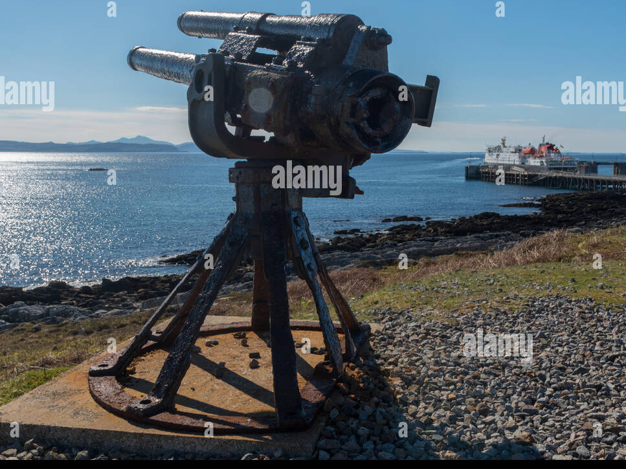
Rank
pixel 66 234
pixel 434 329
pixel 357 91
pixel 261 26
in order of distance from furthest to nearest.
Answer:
1. pixel 66 234
2. pixel 434 329
3. pixel 261 26
4. pixel 357 91

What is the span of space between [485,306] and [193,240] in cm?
3149

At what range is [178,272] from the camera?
2842 cm

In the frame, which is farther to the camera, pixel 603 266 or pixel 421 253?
pixel 421 253

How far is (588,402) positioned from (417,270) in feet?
46.9

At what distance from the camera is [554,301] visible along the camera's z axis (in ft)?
32.1

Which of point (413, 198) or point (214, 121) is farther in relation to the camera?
point (413, 198)

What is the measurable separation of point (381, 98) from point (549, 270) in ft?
31.2

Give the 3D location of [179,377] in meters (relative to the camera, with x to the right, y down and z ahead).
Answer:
(-1.16, 1.24, 5.24)

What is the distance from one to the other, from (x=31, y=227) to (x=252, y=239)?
49.1 meters

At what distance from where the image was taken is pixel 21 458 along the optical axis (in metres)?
4.85

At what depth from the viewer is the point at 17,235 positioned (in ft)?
146

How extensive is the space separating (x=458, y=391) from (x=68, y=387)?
3.84 m

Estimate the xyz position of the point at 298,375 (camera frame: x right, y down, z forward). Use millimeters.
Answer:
(-149, 1462, 6270)

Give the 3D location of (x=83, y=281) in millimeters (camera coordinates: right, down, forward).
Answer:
(-10777, 2205, 27985)

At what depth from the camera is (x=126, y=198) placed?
7420 centimetres

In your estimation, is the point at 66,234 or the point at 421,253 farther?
the point at 66,234

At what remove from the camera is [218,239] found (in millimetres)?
5995

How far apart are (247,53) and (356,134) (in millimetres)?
1545

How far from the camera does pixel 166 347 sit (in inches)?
278

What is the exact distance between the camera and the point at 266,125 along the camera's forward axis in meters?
5.05

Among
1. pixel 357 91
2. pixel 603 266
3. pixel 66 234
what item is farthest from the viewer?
pixel 66 234

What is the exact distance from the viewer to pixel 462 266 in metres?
17.1
